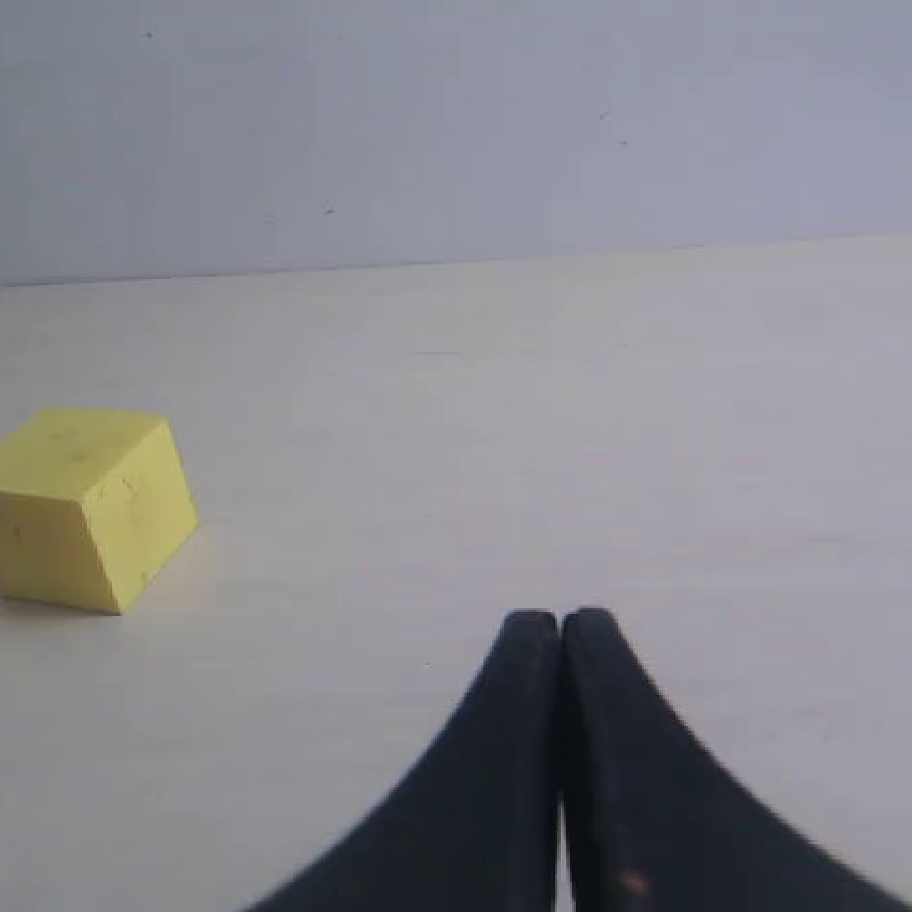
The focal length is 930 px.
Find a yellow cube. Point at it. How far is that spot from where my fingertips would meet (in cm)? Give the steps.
Where the fingertips would meet: pixel (559, 681), depth ≈ 12.0 cm
Yellow cube: pixel (76, 506), depth ≈ 36.0 cm
Ahead = object depth - fingertip depth = 36.0 - 12.0 = 24.0 cm
Right of the fingertips ≈ -18.1 cm
Down from the fingertips ≈ 0.0 cm
Total distance = √(ahead² + right² + down²) = √(24.0² + (-18.1)² + 0.0²) = 30.1 cm
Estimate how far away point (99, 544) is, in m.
0.37
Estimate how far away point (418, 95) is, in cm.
62.6
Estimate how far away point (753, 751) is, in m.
0.32
